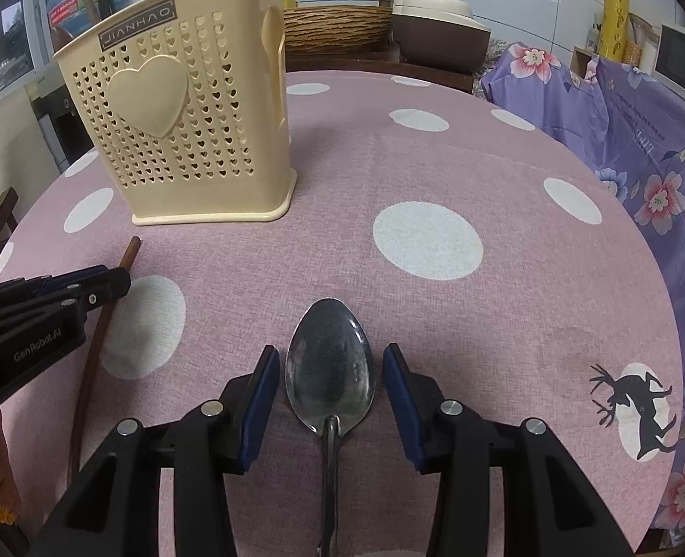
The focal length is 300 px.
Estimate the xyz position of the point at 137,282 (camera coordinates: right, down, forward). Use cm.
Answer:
(-13.1, 0.3, 15.7)

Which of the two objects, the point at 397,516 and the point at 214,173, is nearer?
the point at 397,516

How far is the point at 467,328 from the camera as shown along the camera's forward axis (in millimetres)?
139

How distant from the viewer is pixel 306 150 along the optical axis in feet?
0.815

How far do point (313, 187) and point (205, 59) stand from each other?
124 mm

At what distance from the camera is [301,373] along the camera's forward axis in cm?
11.2

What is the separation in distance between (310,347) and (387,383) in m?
0.034

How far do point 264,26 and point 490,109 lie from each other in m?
0.386

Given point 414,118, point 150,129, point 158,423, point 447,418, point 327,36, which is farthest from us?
point 327,36

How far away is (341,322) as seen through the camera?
0.121 metres

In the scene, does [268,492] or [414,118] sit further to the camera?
[414,118]

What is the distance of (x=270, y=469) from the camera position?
9.9 cm

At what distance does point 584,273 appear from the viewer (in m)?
0.160

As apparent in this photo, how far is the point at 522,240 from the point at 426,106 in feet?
0.825

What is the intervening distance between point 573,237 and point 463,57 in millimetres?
552

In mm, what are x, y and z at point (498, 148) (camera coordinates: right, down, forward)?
(171, -139, 265)

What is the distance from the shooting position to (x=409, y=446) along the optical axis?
0.247ft

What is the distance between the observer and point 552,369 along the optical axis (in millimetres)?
121

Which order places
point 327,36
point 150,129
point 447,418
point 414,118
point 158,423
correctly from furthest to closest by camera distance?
point 327,36
point 414,118
point 150,129
point 158,423
point 447,418

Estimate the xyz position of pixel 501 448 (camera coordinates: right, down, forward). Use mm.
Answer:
(45, 48, 64)

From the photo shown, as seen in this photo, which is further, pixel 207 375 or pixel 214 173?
pixel 214 173

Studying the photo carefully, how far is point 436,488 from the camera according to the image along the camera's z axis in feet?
0.304

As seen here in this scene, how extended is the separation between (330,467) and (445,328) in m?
0.085
